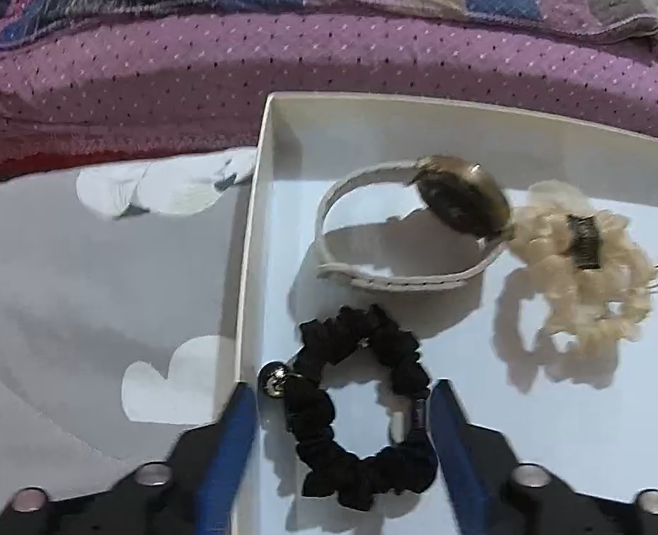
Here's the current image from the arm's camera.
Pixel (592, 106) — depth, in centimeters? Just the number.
76
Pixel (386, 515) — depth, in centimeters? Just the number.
14
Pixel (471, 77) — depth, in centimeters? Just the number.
73
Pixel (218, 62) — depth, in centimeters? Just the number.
71
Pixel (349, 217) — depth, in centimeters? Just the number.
19
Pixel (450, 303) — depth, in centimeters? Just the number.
17
